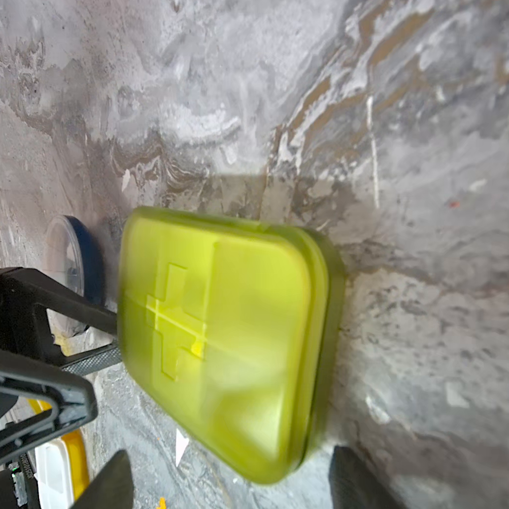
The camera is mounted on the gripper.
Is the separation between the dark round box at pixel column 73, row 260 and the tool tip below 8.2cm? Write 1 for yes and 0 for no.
0
